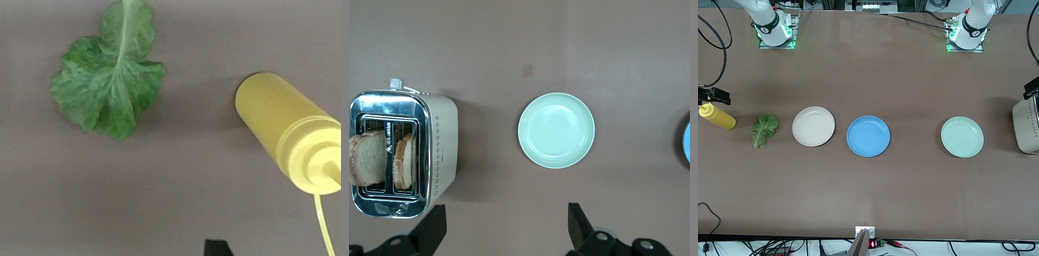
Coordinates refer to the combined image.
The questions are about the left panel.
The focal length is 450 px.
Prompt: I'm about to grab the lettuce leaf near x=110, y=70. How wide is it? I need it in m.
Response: Edge to edge, the lettuce leaf near x=110, y=70 spans 0.140m.

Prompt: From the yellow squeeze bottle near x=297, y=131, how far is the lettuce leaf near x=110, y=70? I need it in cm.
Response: The direct distance between the yellow squeeze bottle near x=297, y=131 and the lettuce leaf near x=110, y=70 works out to 20.6cm.

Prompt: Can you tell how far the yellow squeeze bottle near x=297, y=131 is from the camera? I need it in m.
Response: The distance from the camera to the yellow squeeze bottle near x=297, y=131 is 0.368m.

